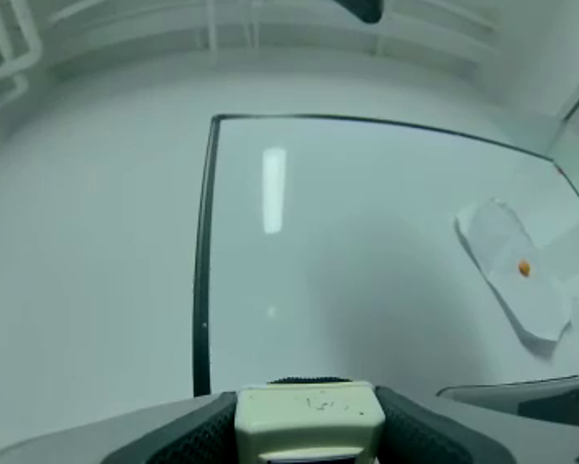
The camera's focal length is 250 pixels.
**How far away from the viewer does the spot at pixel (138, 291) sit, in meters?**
approximately 0.292 m

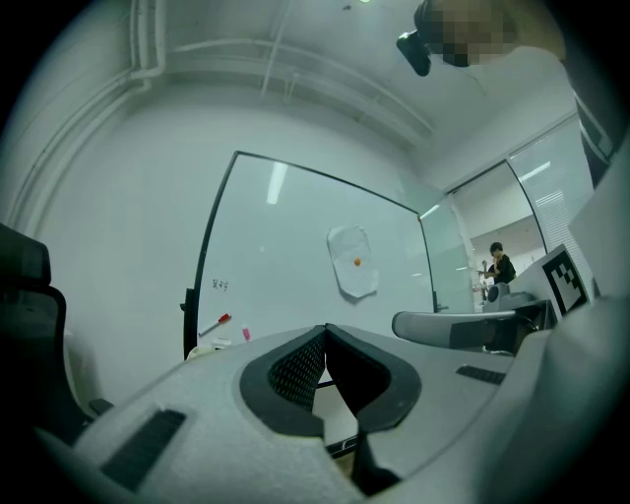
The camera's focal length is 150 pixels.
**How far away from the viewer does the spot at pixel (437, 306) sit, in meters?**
approximately 0.814 m

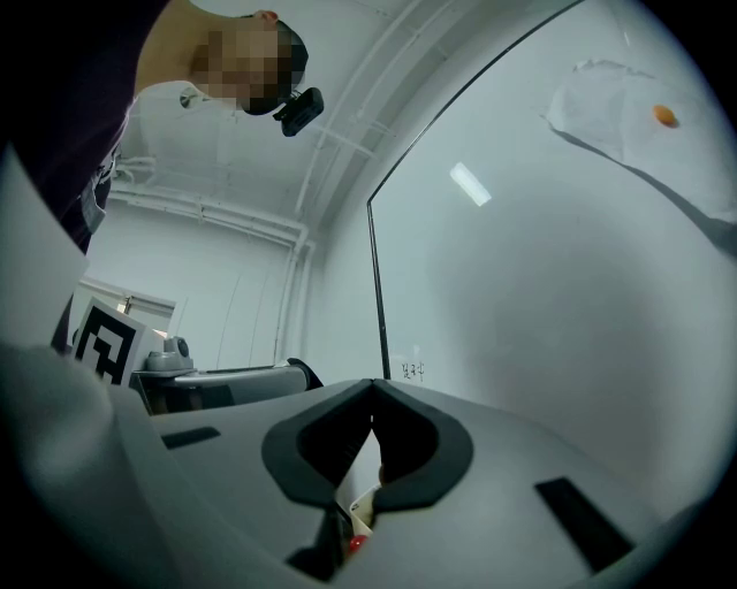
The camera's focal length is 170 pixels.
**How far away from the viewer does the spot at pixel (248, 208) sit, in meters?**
approximately 1.639 m

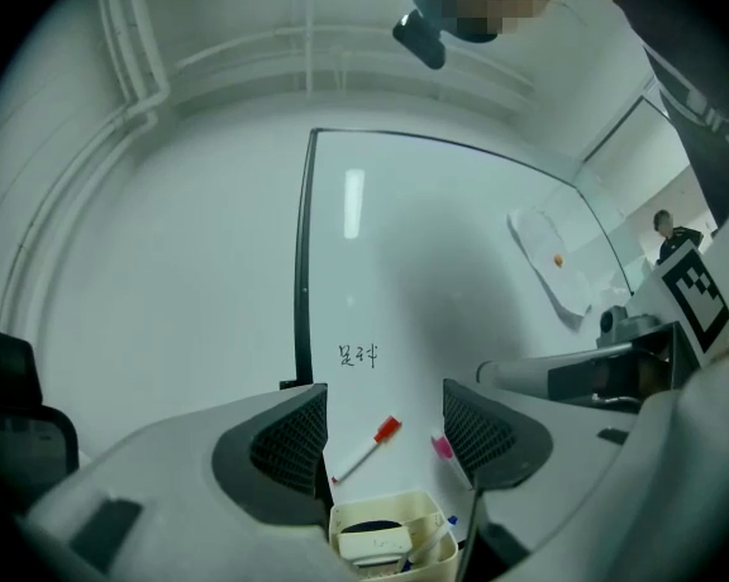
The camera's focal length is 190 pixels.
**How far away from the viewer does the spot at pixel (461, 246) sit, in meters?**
approximately 0.309 m

